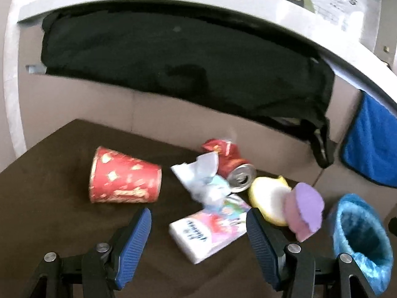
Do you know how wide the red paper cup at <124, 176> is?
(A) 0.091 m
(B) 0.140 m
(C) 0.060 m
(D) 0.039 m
(C)
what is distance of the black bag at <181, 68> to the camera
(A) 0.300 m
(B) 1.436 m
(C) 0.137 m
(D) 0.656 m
(A)
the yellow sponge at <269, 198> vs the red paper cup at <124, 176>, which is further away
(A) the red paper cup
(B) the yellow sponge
(B)
